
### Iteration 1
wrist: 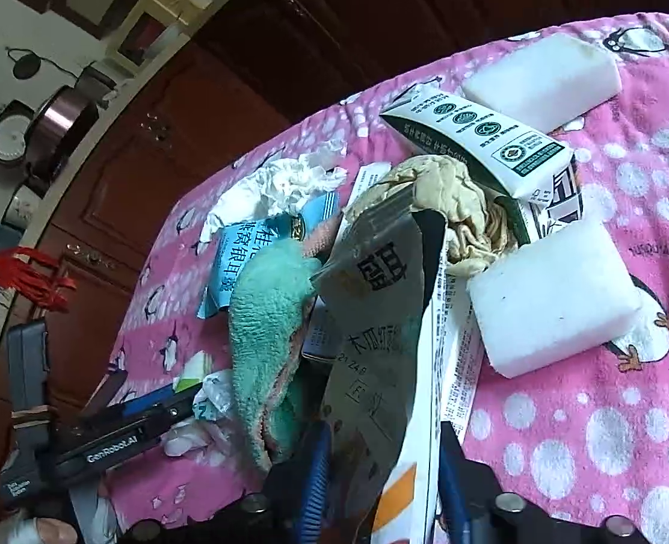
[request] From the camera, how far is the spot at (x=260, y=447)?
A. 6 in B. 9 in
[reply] A
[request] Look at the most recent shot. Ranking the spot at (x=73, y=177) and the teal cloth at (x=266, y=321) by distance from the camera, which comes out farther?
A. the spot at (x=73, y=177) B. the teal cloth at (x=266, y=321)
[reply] A

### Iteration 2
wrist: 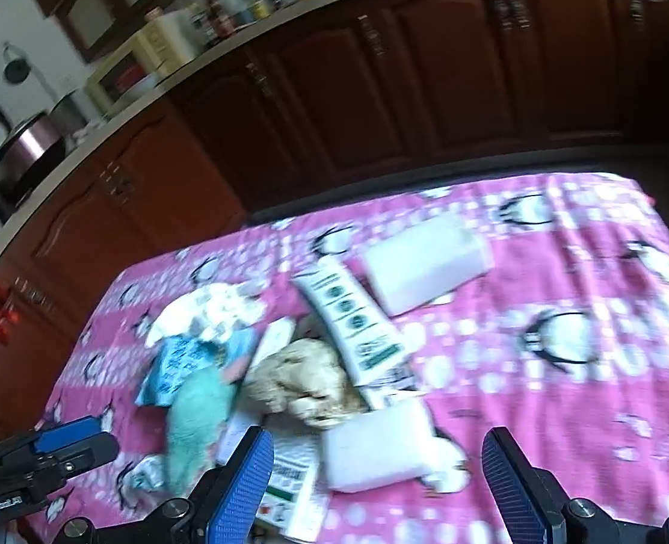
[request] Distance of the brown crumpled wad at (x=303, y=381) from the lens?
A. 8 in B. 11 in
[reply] A
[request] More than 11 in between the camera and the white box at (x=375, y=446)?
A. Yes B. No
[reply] B
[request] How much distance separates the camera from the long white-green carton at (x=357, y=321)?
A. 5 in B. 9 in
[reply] B

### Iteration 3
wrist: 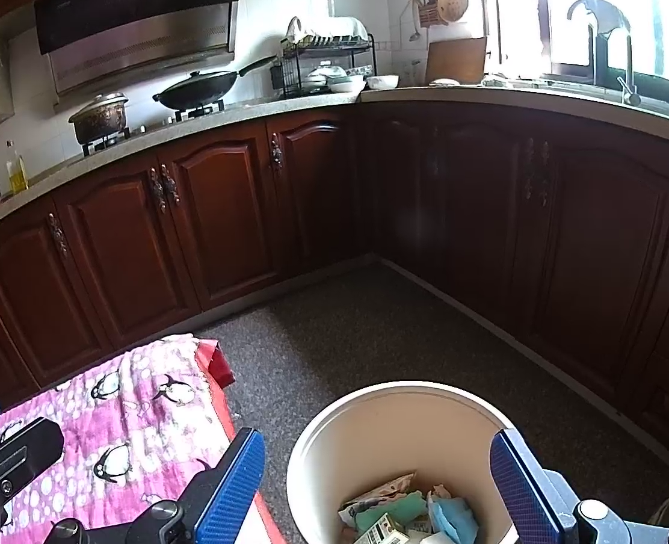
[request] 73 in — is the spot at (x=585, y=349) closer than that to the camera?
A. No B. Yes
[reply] B
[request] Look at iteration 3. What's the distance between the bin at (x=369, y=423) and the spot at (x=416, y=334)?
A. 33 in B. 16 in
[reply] A
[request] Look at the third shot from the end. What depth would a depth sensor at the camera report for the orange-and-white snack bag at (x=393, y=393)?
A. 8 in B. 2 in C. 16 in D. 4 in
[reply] D
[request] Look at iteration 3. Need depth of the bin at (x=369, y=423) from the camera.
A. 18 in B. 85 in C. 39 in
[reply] A
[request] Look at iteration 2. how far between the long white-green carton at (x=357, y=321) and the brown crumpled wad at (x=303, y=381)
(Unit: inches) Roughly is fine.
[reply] 2 in.
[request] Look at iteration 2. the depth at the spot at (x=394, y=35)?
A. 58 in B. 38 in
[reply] B
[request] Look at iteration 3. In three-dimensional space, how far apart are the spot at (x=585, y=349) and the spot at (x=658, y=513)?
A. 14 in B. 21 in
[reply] B
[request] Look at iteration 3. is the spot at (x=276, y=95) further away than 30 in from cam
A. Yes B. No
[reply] A
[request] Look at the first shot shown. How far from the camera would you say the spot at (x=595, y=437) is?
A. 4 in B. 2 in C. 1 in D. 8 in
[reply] A
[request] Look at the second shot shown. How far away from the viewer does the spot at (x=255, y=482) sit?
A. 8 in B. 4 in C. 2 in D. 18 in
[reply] B
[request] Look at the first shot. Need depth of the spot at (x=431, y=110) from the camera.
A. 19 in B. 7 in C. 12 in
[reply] B
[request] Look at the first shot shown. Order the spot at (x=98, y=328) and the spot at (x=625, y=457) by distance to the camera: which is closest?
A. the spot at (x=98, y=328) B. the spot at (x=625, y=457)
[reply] B
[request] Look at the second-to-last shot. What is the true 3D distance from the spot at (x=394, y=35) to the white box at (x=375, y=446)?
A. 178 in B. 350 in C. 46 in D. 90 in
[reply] C
